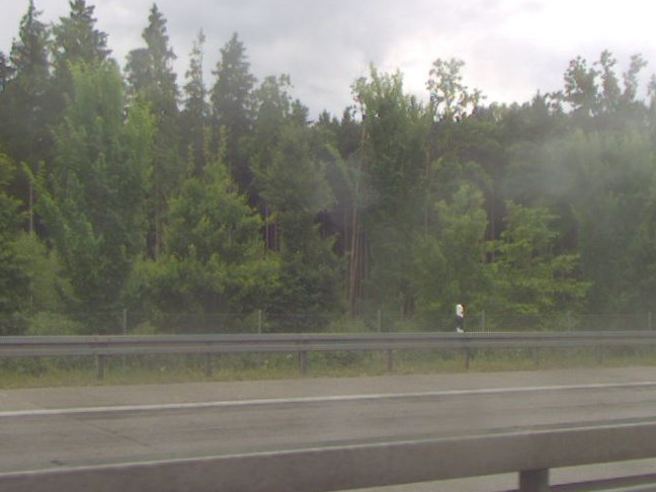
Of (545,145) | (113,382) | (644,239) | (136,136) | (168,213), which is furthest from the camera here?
(545,145)

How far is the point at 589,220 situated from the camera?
2740cm

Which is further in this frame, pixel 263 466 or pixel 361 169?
pixel 361 169

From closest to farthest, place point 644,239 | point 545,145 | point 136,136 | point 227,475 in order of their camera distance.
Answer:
point 227,475 < point 136,136 < point 644,239 < point 545,145

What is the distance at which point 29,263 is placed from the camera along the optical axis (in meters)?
18.5

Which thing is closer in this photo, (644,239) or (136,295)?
(136,295)

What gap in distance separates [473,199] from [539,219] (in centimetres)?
270

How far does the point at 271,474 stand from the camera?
337cm

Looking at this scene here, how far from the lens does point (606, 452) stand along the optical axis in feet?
14.1

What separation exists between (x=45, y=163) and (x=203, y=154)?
353cm

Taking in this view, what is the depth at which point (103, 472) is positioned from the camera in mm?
3020

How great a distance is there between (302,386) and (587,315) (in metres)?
14.9

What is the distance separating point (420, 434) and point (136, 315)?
16886mm

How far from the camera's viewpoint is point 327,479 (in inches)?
136

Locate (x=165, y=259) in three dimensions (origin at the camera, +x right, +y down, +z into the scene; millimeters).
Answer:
(-3398, 270, 20542)

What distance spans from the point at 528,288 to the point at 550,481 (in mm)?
22470

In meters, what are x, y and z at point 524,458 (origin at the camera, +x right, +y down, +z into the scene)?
(0.78, 0.81, 4.03)

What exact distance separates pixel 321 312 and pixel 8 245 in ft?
24.4

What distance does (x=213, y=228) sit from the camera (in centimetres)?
2084

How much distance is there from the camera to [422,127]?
2355 cm

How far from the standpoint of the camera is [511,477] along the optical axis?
4199mm

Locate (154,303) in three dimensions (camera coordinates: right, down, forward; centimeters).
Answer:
(-379, 119, 2141)

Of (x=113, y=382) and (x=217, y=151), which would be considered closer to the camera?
(x=113, y=382)
